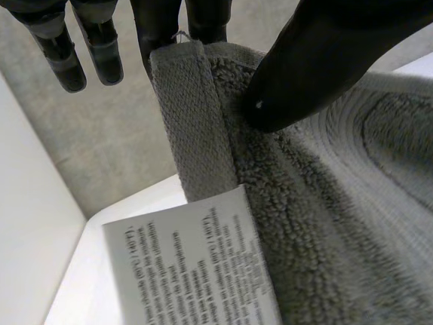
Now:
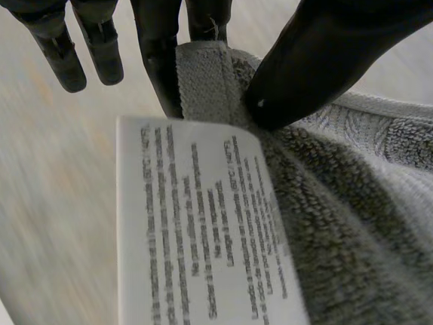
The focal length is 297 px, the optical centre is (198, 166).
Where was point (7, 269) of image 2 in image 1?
[17, 75]
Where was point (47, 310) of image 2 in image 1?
[51, 113]
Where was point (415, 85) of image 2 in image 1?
out of view
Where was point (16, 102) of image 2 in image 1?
out of view
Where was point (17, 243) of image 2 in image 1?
[24, 54]
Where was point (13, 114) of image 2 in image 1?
out of view
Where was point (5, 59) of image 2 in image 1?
out of view
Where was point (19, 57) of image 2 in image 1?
out of view
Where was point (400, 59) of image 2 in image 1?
out of view
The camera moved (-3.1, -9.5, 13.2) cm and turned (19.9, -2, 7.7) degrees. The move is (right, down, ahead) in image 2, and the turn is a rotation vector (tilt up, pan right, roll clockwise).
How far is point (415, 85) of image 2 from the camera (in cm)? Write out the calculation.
Match in image 1: out of view, so can't triangulate
Estimated depth ≈ 69.4 cm
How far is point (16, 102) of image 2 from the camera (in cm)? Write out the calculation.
Match in image 1: out of view, so can't triangulate
Estimated depth ≈ 54.0 cm
